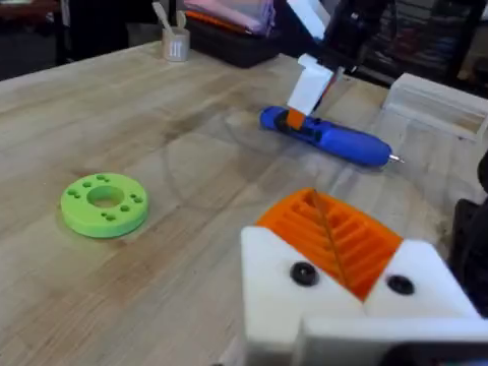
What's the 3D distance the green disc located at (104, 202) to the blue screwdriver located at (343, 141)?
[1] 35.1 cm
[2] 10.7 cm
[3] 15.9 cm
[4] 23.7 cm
1
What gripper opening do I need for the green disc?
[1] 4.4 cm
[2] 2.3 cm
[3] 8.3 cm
3
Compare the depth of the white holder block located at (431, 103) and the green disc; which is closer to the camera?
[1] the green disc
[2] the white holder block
1
